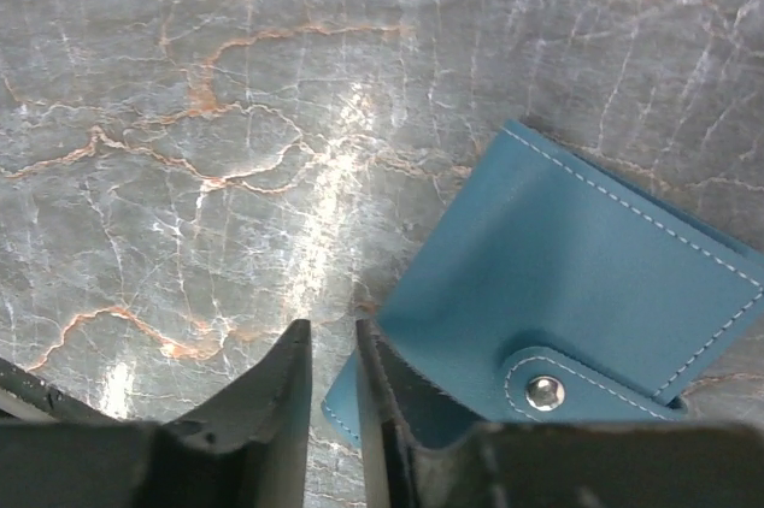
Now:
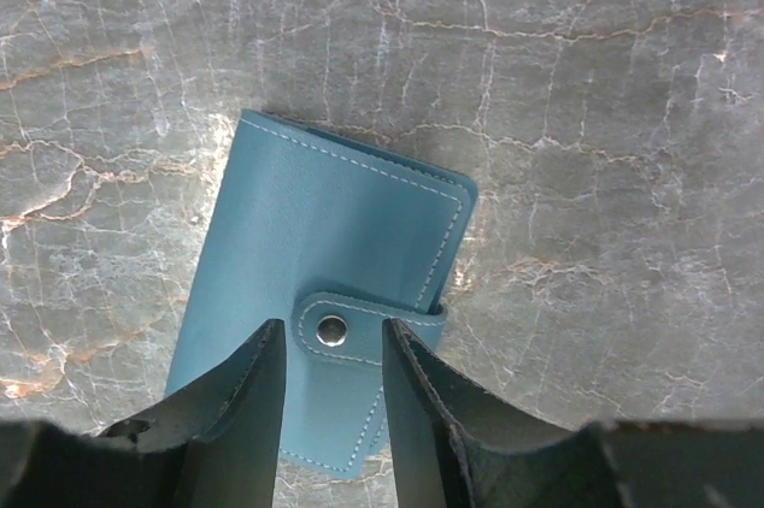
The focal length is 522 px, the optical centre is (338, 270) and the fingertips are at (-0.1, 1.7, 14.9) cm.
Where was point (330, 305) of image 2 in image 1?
[552, 365]
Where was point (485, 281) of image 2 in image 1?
[738, 379]
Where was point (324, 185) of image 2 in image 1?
[585, 228]
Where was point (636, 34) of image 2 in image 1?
out of view
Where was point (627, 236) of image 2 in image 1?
out of view
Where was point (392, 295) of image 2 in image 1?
[629, 373]
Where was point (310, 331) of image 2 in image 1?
[518, 386]
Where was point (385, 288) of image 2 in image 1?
[623, 363]
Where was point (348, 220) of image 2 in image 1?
[602, 275]
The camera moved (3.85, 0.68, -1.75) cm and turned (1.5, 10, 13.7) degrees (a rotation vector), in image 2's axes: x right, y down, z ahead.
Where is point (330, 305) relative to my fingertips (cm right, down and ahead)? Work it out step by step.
Same point in image 1: (552, 365)
Lens distortion: small
With the camera's turn undone = (552, 365) rotated by (-1.5, -10, -13.7) degrees = (470, 333)
Shift in x = 470 - 330 = 140 px
Pixels from centre = 470 - 338 = 132 px
Depth = (focal length * move right - pixels from centre * move ahead) / shift = (522 * 3.85 - 132 * (-1.75)) / 140 = (2009.7 - (-231)) / 140 = 2240.7 / 140 = 16.0 cm
Right of the camera = (x - centre x) * depth / focal length = (330 - 338) * 16.0 / 522 = -0.2 cm
Down from the camera = (y - centre y) * depth / focal length = (305 - 270) * 16.0 / 522 = 1.1 cm
Offset = (right, down, depth) - fingertips = (-0.2, 1.1, 16.0) - (-0.1, 1.7, 14.9) = (-0.1, -0.6, 1.1) cm
Between the fingers? maybe
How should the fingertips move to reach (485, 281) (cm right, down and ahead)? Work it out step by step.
Same point in image 1: (738, 379)
Lens distortion: small
With the camera's turn undone = (738, 379) rotated by (-1.5, -10, -13.7) degrees = (625, 303)
Shift in x = 625 - 485 = 140 px
Pixels from centre = 625 - 338 = 287 px
Depth = (focal length * move right - pixels from centre * move ahead) / shift = (522 * 3.85 - 287 * (-1.75)) / 140 = (2009.7 - (-502.25)) / 140 = 2511.95 / 140 = 17.9 cm
Right of the camera = (x - centre x) * depth / focal length = (485 - 338) * 17.9 / 522 = 5.0 cm
Down from the camera = (y - centre y) * depth / focal length = (281 - 270) * 17.9 / 522 = 0.4 cm
Offset = (right, down, depth) - fingertips = (5.0, 0.4, 17.9) - (-0.1, 1.7, 14.9) = (5.1, -1.3, 3.0) cm
Between the fingers? no
